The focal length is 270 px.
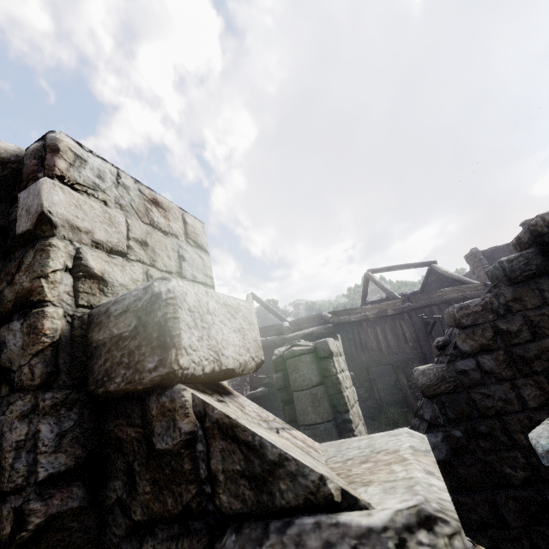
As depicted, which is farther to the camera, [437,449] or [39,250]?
[437,449]

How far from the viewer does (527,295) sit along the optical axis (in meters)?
4.64

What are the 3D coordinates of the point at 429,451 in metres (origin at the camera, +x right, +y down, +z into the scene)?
(0.62, 0.71, 1.10)

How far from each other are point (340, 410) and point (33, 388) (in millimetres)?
5064

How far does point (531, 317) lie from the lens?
4.55 meters

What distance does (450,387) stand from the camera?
15.5 feet

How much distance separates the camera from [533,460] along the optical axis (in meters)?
4.13

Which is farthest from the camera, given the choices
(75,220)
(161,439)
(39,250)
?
(75,220)

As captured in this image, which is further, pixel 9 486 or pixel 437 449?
pixel 437 449

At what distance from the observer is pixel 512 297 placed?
471 cm

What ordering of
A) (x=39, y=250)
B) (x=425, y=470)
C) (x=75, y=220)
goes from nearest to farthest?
(x=425, y=470)
(x=39, y=250)
(x=75, y=220)

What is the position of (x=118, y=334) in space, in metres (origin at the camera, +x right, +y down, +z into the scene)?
(-0.66, 0.25, 1.17)

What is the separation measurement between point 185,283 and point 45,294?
580 millimetres

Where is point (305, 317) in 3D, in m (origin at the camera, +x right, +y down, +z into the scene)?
(1.79, 2.47, 15.68)

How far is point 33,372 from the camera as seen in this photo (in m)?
1.05

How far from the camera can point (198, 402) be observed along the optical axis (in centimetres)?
101

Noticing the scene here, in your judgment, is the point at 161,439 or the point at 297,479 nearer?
the point at 297,479

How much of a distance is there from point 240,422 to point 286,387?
5.00 m

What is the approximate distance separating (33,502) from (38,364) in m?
0.45

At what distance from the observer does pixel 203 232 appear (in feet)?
8.26

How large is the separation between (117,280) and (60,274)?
11.1 inches

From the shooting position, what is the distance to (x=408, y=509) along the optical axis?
69cm

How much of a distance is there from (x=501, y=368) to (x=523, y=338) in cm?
61
